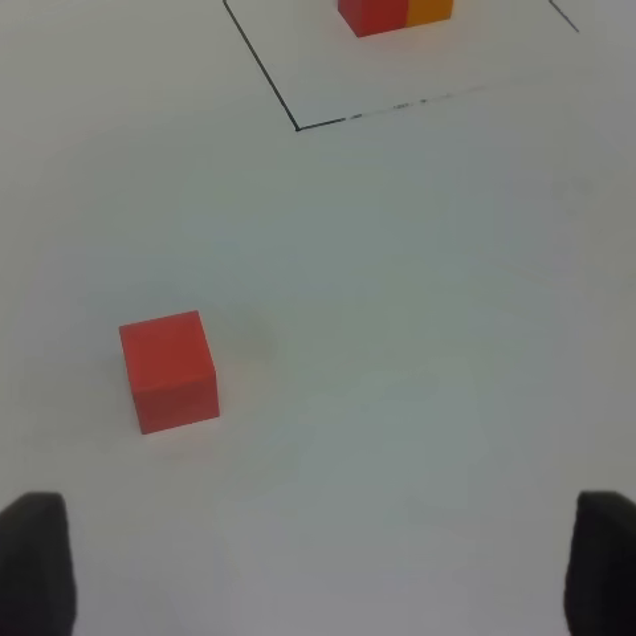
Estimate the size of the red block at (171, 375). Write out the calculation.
Physical span ~ 5.5 cm
Opposite edges: (158, 318), (183, 425)
Apparent span = sqrt((183 - 158)**2 + (425 - 318)**2) = 110 px
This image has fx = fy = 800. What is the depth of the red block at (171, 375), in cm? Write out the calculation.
Distance from the camera = focal length * physical span / apparent span = 800 * 5.5 / 110 = 40.0 cm
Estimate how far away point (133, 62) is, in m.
0.582
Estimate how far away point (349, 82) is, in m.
0.577
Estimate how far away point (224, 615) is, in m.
0.352
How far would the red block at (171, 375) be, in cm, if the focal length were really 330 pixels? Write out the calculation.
Distance from the camera = focal length * physical span / apparent span = 330 * 5.5 / 110 = 16.5 cm
